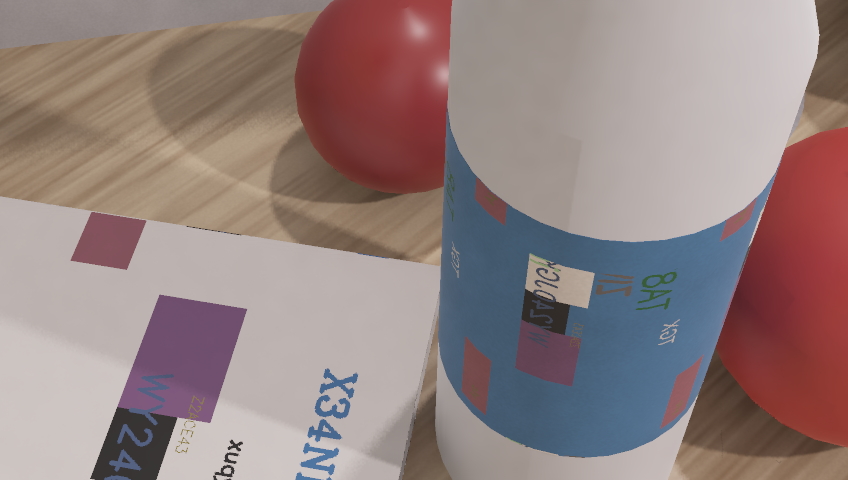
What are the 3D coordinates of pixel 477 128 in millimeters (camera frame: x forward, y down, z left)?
(215, -18, -9)

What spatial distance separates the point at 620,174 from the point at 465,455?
4.53 inches

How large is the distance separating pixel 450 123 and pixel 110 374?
0.439 feet

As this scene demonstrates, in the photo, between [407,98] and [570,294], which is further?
[407,98]

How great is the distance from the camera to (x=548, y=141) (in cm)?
20.2

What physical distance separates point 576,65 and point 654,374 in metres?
0.082

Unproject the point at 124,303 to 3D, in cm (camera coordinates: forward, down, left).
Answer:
(33.4, 1.6, 7.6)

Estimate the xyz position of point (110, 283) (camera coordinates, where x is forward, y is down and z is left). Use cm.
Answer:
(33.8, 1.1, 8.1)

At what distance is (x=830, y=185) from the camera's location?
28.5cm

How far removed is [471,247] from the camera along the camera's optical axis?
0.239 meters

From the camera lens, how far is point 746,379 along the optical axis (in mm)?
300

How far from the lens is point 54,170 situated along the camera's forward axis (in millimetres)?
373

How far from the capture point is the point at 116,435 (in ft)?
1.021

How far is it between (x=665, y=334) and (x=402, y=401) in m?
0.094

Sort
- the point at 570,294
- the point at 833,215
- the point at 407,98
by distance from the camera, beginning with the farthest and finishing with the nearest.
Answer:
the point at 407,98, the point at 833,215, the point at 570,294

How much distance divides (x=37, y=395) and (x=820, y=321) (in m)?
0.183

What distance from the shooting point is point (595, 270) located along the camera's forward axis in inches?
8.75

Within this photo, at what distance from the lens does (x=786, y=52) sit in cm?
19.8

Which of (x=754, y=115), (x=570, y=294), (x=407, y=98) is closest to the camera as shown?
(x=754, y=115)

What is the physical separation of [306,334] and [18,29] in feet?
0.475

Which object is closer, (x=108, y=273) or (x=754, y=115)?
(x=754, y=115)

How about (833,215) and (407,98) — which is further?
(407,98)

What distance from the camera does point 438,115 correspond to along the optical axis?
328mm
